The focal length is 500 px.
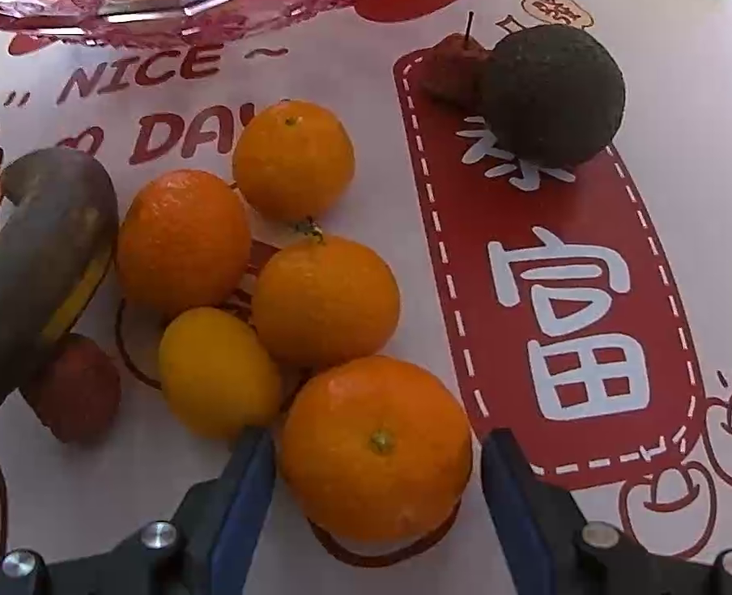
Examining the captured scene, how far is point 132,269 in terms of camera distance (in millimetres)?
125

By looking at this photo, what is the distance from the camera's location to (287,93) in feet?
0.682

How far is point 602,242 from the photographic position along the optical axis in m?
0.173

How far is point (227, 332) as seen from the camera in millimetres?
124

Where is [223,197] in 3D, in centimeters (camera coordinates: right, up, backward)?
(-4.0, 2.8, -13.3)

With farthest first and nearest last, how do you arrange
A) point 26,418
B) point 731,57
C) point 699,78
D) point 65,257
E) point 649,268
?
1. point 731,57
2. point 699,78
3. point 649,268
4. point 26,418
5. point 65,257

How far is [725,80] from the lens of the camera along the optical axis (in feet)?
0.814

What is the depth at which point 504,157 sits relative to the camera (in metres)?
0.192

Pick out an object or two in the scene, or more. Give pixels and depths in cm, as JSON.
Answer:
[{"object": "dark avocado", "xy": [553, 94], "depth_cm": 14.8}, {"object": "small brown fruit", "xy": [457, 65], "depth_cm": 18.8}, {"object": "small red fruit", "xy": [79, 389], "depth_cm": 11.6}, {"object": "blackened banana", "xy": [20, 280], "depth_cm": 9.8}]

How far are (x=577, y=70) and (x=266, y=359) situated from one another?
0.453 ft

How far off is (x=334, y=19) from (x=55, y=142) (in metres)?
0.160

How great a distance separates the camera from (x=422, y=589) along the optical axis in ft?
0.381

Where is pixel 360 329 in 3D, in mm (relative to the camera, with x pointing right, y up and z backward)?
(-1, -8, -122)

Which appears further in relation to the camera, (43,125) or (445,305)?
(43,125)

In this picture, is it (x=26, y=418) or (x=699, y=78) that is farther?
(x=699, y=78)

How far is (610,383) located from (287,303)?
10.5 cm

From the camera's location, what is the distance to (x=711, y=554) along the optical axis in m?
0.116

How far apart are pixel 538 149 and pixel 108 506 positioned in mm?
183
